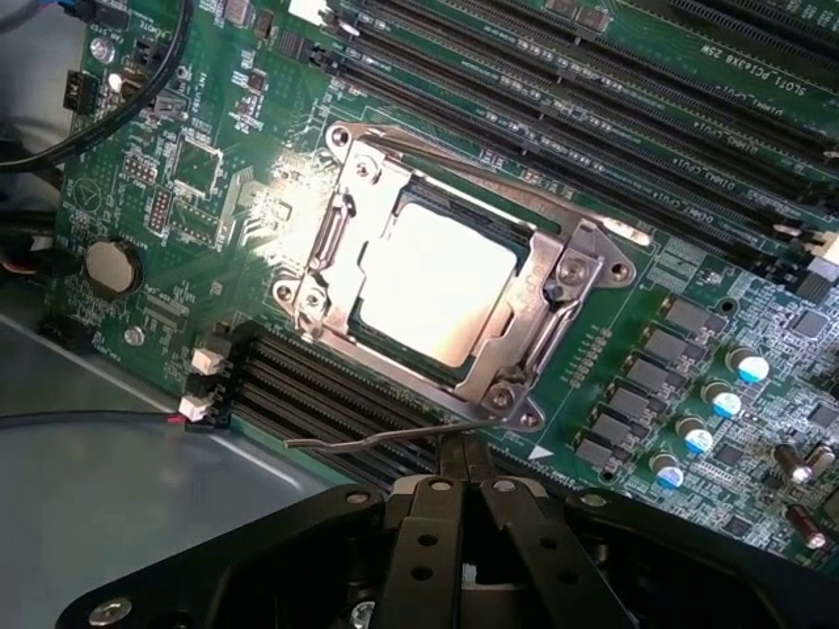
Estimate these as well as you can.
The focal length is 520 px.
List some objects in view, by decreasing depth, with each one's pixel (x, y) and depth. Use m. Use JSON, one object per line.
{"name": "black cable", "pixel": [30, 419], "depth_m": 0.169}
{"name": "cylindrical capacitor", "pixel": [669, 475], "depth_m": 0.159}
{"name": "cylindrical capacitor", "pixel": [797, 515], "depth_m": 0.159}
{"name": "cylindrical capacitor", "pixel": [696, 438], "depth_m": 0.154}
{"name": "cylindrical capacitor", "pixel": [788, 457], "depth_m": 0.153}
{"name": "black cable", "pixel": [87, 139], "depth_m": 0.152}
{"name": "cylindrical capacitor", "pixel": [725, 402], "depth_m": 0.149}
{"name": "cylindrical capacitor", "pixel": [745, 362], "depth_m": 0.145}
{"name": "black RAM slot", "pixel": [705, 237], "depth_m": 0.142}
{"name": "black RAM slot", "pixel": [643, 165], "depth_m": 0.141}
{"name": "green motherboard", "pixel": [709, 130], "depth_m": 0.137}
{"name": "black RAM slot", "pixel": [805, 151], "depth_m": 0.132}
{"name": "black RAM slot", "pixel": [804, 139], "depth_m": 0.131}
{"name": "black RAM slot", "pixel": [751, 36], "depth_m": 0.121}

